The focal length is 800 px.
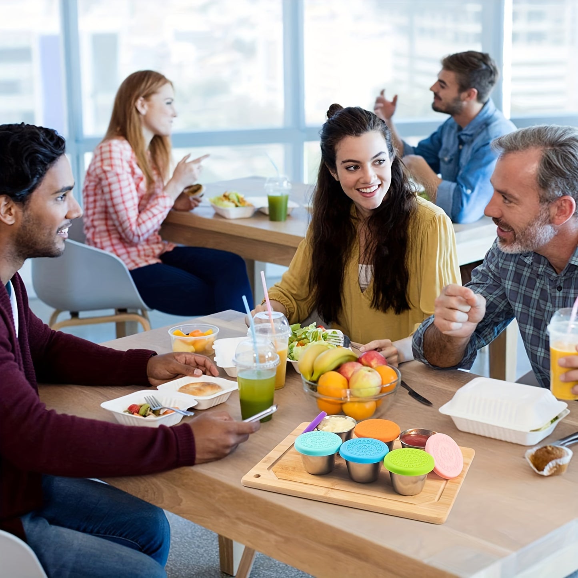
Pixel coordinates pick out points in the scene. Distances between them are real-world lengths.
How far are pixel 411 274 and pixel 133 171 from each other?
1597 millimetres

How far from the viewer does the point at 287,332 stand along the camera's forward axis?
161cm

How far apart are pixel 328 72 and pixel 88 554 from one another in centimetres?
441

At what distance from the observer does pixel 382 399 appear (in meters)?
1.44

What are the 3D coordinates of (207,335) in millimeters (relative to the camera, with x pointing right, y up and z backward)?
(-188, -108, -1840)

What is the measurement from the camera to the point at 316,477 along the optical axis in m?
1.25

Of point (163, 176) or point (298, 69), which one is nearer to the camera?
point (163, 176)

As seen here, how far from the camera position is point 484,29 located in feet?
17.6

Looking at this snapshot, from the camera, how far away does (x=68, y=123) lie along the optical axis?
4879 mm

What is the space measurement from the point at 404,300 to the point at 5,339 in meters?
1.11

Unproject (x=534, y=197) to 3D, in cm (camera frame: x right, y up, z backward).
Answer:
(54, 20, -176)

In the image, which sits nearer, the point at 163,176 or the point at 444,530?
the point at 444,530

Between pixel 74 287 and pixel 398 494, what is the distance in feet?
7.13

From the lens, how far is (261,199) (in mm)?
3467

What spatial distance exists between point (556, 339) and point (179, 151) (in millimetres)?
4097

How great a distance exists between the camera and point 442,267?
2.09m

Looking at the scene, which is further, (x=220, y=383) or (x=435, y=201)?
(x=435, y=201)

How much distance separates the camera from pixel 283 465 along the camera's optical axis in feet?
4.24

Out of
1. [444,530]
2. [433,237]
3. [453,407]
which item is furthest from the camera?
[433,237]

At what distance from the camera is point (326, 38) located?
529 cm

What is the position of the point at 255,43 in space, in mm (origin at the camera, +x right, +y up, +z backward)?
(-219, 1607, -5195)

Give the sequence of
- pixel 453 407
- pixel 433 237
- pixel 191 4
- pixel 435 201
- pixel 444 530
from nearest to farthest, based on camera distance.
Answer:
pixel 444 530 < pixel 453 407 < pixel 433 237 < pixel 435 201 < pixel 191 4

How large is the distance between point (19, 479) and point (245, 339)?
56cm
